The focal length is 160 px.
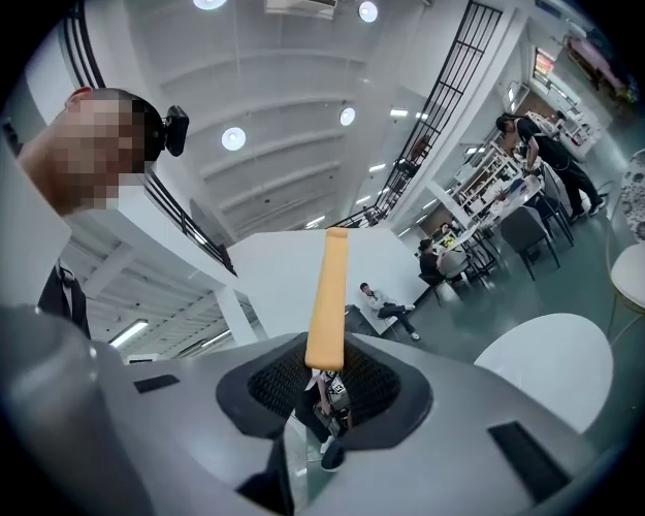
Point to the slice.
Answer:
(327,294)

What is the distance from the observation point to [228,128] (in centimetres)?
309.2

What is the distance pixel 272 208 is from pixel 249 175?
6.251ft

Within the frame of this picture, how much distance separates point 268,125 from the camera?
12.142 ft

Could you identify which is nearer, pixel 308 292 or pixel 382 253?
pixel 308 292

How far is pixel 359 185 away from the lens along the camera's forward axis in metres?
6.801

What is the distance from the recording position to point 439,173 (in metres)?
3.804

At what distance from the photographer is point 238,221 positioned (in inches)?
228.67

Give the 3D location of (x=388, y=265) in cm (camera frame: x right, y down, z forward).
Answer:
(160.9, 19.2, 362.9)

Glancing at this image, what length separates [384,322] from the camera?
2.969 meters

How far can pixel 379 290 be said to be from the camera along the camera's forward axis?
293.5 centimetres

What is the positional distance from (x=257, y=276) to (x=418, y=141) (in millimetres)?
5990

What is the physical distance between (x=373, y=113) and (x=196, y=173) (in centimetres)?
602.8

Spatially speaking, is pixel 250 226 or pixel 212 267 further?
pixel 250 226

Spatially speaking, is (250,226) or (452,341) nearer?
(452,341)

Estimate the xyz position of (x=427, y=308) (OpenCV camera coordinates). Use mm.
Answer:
(2136, 1027, 2743)

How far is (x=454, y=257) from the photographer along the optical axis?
1.887 meters

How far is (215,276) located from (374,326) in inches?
115.55
